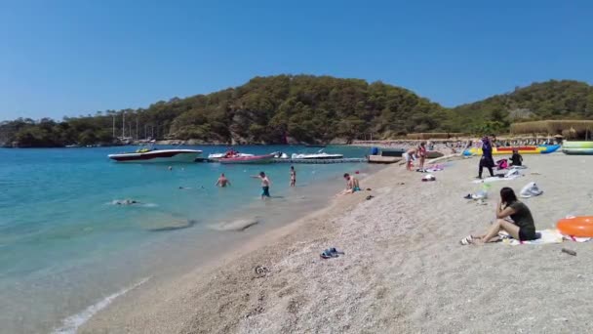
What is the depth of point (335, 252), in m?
7.125
